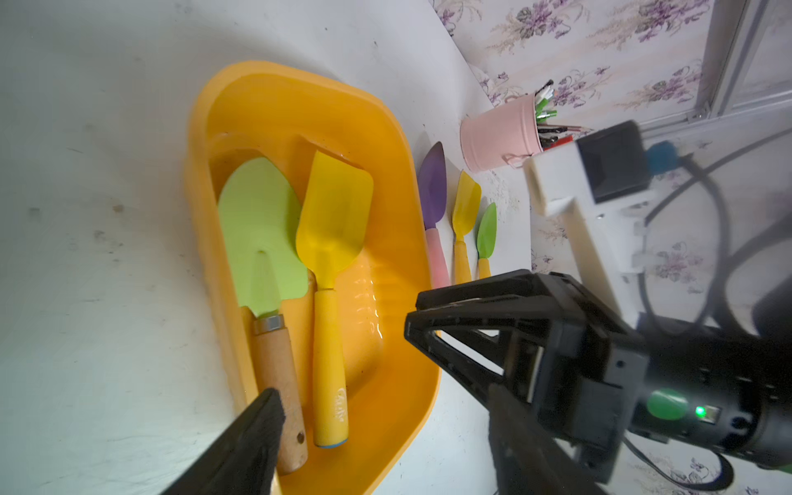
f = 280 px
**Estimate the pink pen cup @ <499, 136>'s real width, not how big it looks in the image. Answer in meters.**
My estimate is 0.115 meters.

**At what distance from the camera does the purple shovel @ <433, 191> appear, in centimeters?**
I'd estimate 37.9 centimeters.

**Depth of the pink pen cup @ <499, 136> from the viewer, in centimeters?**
About 43.3 centimeters.

